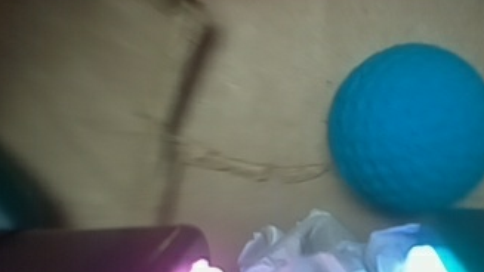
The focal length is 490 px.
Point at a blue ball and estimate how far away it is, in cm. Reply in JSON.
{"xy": [413, 114], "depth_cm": 10.2}
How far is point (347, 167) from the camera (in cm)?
11.2
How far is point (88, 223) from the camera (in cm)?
12.8
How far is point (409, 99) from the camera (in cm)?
10.3
